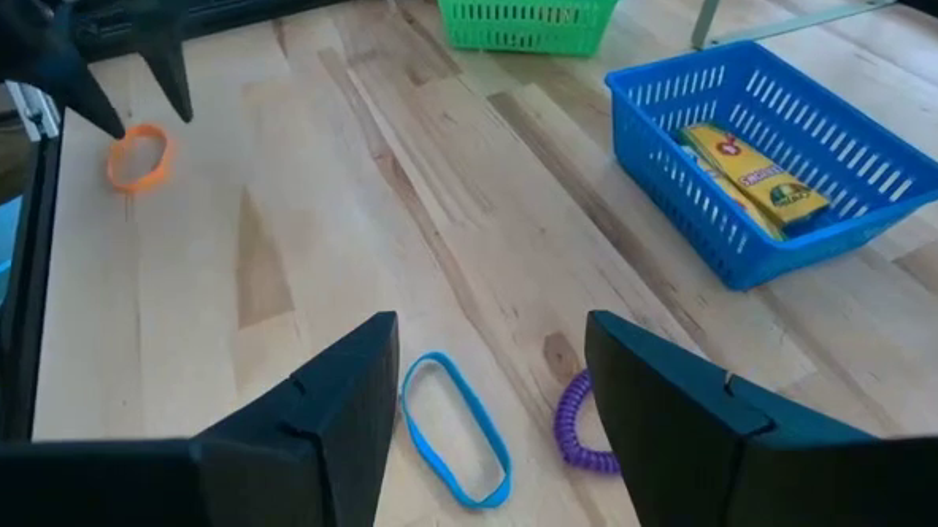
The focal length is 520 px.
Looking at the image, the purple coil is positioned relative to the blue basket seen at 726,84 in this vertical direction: down.
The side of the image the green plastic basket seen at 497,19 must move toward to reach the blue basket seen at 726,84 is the right.
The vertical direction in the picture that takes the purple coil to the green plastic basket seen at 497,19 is up.
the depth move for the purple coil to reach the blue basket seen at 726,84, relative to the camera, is farther
